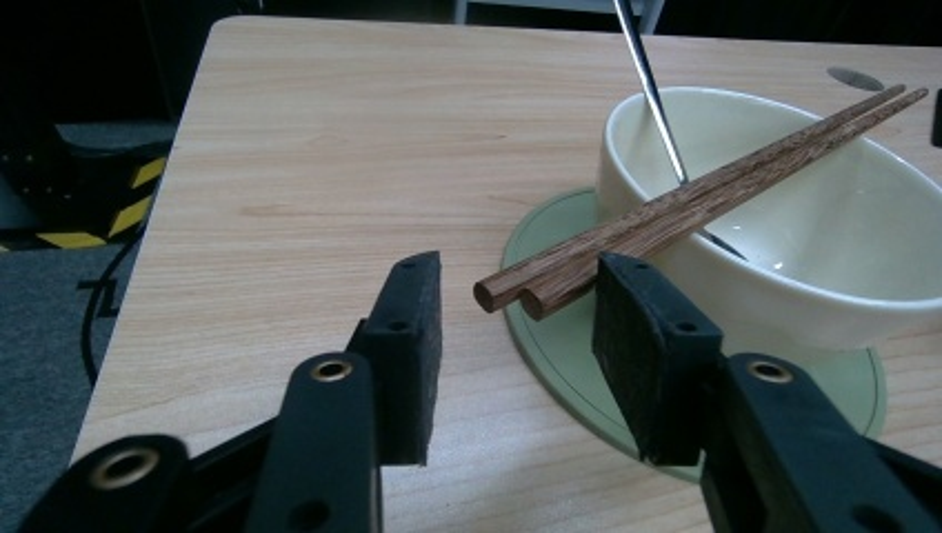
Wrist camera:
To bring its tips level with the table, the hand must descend 6.5 cm.
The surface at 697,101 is 6.6 cm above the table.
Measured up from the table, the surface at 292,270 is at 0.0 cm.
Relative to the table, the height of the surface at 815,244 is 3.2 cm.
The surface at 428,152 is 0.0 cm above the table.
